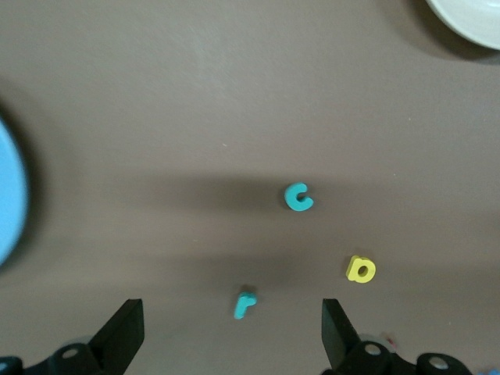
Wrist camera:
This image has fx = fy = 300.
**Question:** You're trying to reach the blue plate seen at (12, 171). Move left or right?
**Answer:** left

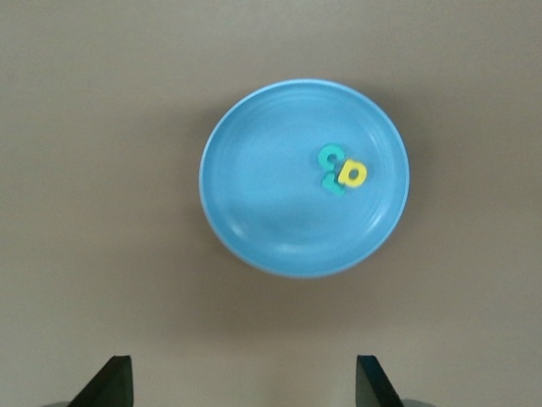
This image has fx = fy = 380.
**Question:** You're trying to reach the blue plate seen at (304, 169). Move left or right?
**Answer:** right

